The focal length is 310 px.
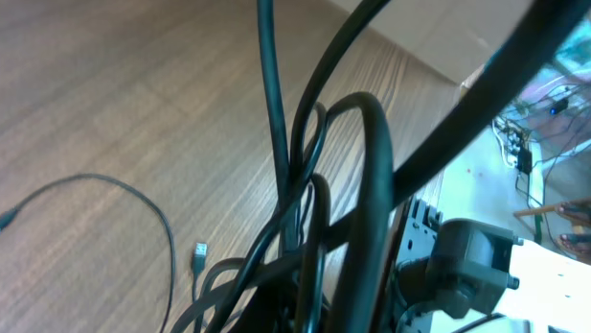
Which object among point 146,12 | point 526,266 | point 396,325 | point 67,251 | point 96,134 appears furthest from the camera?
point 146,12

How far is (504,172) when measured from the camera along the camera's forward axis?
2.044m

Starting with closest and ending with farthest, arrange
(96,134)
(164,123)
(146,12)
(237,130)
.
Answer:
(96,134) → (164,123) → (237,130) → (146,12)

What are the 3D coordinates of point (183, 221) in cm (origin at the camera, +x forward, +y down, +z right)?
(38.1, 6.7, -13.9)

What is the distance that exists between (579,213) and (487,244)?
177.0cm

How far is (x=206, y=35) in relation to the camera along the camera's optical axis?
0.551m

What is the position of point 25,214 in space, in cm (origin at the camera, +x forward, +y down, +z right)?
(32.9, 5.2, -29.3)

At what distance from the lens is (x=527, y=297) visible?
0.273m

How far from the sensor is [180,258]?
359mm

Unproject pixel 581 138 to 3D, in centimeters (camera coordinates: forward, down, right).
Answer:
(216.7, -19.5, 200.3)

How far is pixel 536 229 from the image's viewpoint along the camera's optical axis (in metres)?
1.764

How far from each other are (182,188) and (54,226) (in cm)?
14.1

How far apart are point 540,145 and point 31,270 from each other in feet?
9.511

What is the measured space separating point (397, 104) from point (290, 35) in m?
0.256

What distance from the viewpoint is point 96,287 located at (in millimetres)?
318

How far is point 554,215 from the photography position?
173.3 cm

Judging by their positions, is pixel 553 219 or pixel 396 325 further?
pixel 553 219

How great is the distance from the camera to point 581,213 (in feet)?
5.039

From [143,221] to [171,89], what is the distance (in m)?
0.210

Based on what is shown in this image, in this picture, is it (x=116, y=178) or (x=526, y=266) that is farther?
(x=116, y=178)

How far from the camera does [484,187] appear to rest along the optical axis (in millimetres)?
1903

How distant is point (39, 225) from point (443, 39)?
31.10 inches

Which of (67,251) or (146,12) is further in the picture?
(146,12)
